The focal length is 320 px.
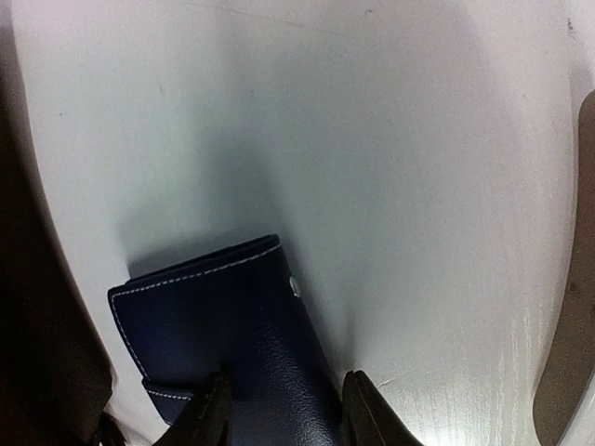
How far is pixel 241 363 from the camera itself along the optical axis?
0.09 metres

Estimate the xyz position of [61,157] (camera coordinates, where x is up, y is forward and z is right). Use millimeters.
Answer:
(31, 122, -107)

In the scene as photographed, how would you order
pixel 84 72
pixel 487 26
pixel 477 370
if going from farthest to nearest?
pixel 84 72, pixel 477 370, pixel 487 26

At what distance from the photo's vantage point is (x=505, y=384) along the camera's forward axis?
80mm

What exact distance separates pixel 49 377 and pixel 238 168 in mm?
140

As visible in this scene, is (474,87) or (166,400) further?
(166,400)

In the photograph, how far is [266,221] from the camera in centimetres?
9.4

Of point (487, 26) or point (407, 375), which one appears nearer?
point (487, 26)

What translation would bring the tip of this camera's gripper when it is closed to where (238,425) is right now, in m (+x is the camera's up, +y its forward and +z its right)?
(-0.019, 0.002, -0.020)

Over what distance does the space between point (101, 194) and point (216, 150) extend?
0.06 meters

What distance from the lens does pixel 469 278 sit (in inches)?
3.08

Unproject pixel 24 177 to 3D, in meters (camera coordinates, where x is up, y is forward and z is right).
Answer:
(0.025, 0.132, -0.145)

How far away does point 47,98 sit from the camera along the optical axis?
11.9 centimetres

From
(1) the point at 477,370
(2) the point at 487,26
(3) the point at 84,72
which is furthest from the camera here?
(3) the point at 84,72

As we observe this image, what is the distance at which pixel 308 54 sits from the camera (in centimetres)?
7.9

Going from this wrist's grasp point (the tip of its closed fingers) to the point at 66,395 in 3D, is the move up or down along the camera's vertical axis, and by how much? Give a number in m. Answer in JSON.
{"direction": "down", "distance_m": 0.036}

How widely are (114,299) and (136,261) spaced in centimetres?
2.0

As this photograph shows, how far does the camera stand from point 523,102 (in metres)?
0.06

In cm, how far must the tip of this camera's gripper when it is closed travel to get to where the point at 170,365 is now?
4.4

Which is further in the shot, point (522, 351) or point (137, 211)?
point (137, 211)

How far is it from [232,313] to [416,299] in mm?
52

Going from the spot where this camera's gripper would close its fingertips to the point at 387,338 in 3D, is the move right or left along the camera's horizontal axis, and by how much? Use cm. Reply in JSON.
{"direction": "right", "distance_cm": 2.7}

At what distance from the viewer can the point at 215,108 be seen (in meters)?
0.09

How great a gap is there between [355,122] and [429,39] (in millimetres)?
31

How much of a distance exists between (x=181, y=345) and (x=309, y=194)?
62 millimetres

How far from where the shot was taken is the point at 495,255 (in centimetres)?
7.5

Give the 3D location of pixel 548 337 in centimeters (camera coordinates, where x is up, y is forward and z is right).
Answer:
(-3.5, 7.2, 7.9)
